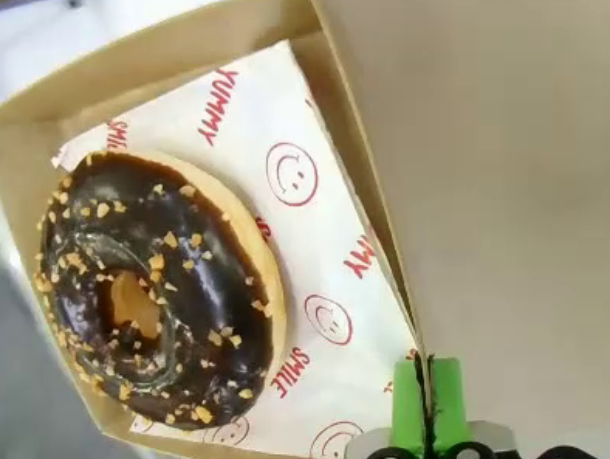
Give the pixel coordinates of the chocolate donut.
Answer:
(157, 303)

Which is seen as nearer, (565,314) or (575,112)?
(575,112)

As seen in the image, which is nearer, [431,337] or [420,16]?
[420,16]

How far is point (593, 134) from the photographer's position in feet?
1.309

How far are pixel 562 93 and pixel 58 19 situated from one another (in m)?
0.424

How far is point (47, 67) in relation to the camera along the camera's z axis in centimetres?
46.9

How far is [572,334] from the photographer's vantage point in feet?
1.604

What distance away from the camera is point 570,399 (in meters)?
0.527

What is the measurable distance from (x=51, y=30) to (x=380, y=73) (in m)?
0.291

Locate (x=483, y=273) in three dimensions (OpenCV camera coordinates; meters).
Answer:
(0.158, 0.039, 0.479)

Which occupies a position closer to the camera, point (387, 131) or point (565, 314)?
point (387, 131)

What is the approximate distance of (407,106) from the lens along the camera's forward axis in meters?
0.424

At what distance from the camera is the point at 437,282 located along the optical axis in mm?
494

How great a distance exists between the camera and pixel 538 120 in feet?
1.330

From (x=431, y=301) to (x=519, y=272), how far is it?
8.6 centimetres

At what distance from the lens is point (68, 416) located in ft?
7.402

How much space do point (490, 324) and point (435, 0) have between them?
29.8cm

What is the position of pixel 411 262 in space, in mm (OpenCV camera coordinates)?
(93, 30, 489)
